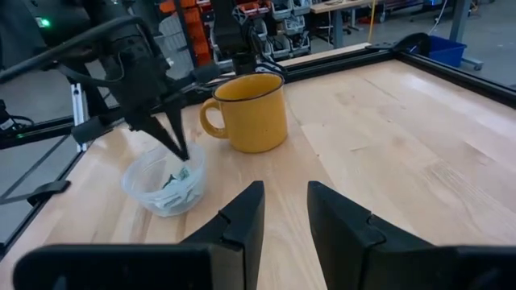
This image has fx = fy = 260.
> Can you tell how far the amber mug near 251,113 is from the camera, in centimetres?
36.3 centimetres.
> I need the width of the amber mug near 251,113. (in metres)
0.093 metres.
